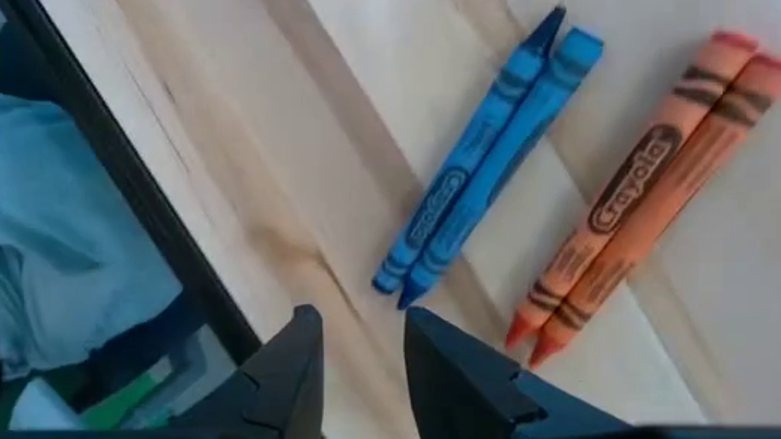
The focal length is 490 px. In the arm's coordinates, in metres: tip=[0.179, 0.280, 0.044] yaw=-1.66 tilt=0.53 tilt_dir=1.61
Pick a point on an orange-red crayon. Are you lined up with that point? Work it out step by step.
Orange-red crayon: pixel (723, 57)
Where the gripper would land: (435, 255)
Gap right in the picture ≈ 0.054 m
Gap up in the picture ≈ 0.056 m
Picture right, in the arm's axes = (cos(yaw), sin(yaw)) = (cos(-1.66), sin(-1.66)) = (-0.089, -0.996)
Picture up, in the arm's axes = (-sin(yaw), cos(yaw)) = (0.996, -0.089)
Move = gap right · picture right + gap up · picture up = 0.054 · (-0.089, -0.996) + 0.056 · (0.996, -0.089) = (0.051, -0.059) m
Goal = tip + move = (0.179, 0.280) + (0.051, -0.059) = (0.230, 0.221) m
Length of the move = √(0.051² + (-0.059)²) = 0.078 m
Lined up (within 0.02 m)? 0.078 ≥ 0.02, so no
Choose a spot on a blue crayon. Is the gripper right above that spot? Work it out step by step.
Blue crayon: pixel (519, 72)
Where the gripper would land: (435, 255)
Gap right in the picture ≈ 0.015 m
Gap up in the picture ≈ 0.052 m
Picture right, in the arm's axes = (cos(yaw), sin(yaw)) = (cos(-1.66), sin(-1.66)) = (-0.089, -0.996)
Picture up, in the arm's axes = (-sin(yaw), cos(yaw)) = (0.996, -0.089)
Move = gap right · picture right + gap up · picture up = 0.015 · (-0.089, -0.996) + 0.052 · (0.996, -0.089) = (0.050, -0.020) m
Goal = tip + move = (0.179, 0.280) + (0.050, -0.020) = (0.229, 0.260) m
Length of the move = √(0.050² + (-0.020)²) = 0.054 m
Lined up (within 0.02 m)? 0.054 ≥ 0.02, so no
